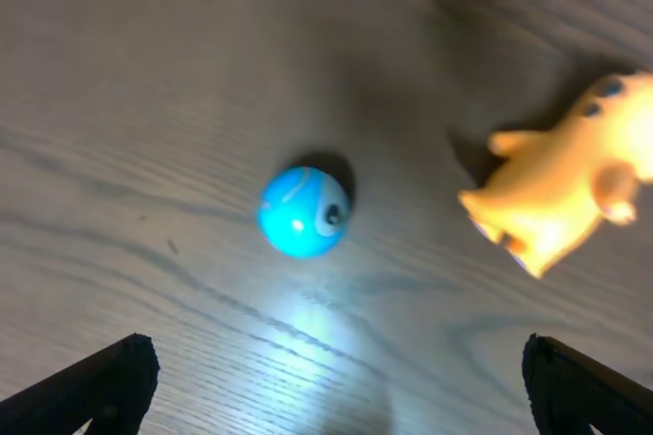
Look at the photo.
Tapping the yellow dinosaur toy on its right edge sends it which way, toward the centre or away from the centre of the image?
toward the centre

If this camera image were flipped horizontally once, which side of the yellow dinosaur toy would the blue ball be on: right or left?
right

